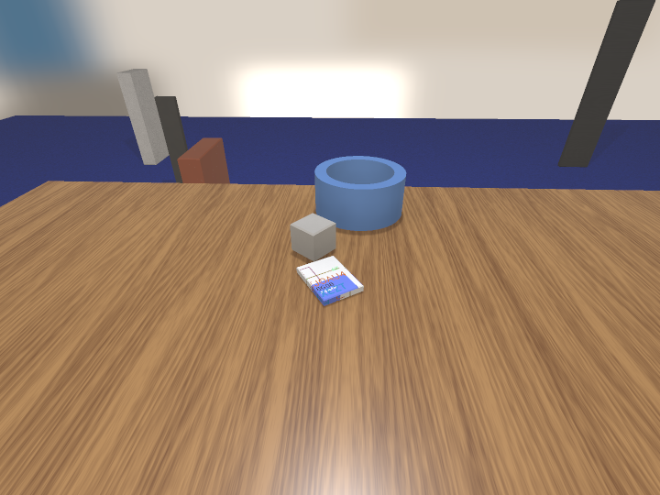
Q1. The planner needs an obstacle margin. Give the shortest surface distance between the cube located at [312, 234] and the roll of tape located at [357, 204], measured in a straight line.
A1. 3.2cm.

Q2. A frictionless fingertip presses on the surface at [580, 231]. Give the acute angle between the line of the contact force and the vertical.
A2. 0°.

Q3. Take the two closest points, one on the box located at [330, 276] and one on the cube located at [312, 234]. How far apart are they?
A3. 0.6cm.

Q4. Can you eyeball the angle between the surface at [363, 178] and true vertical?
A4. 0°.

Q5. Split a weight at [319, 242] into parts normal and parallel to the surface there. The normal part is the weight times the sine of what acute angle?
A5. 0°.

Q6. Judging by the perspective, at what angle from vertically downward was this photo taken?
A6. 57°.

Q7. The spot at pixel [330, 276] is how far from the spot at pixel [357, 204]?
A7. 9.5cm.

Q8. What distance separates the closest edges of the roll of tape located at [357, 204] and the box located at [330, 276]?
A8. 6.0cm.

